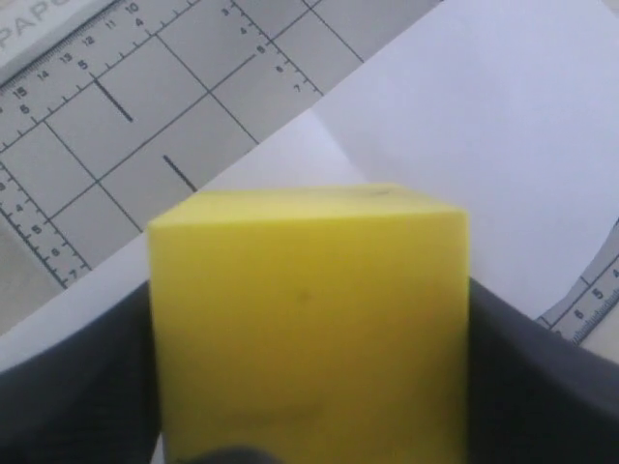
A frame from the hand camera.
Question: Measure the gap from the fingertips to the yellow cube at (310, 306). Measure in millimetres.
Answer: 29

